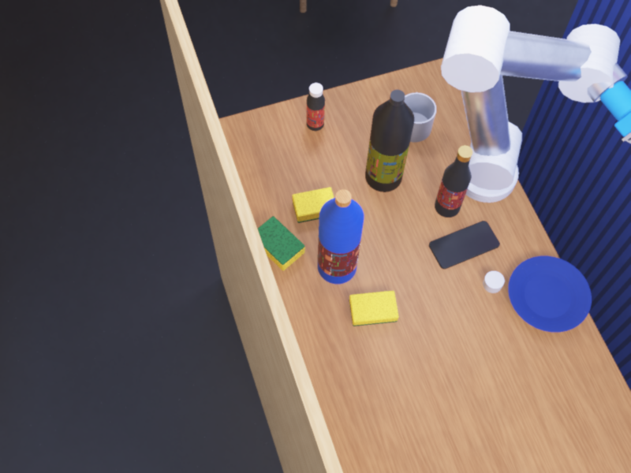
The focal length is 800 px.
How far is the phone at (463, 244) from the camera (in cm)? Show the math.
Actual span ~ 14.8 cm
Endpoints: (434, 256), (493, 233)
Apparent span = sqrt((493 - 434)**2 + (256 - 233)**2) = 63 px
Depth = focal length * actual span / apparent span = 800 * 14.8 / 63 = 187.9 cm
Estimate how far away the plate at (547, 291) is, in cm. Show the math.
Actual span ~ 17.6 cm
Endpoints: (520, 264), (579, 323)
Apparent span = sqrt((579 - 520)**2 + (323 - 264)**2) = 83 px
Depth = focal length * actual span / apparent span = 800 * 17.6 / 83 = 169.6 cm
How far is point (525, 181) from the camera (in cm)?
265.1
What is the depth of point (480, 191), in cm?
182.8
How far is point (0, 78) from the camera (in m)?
3.136
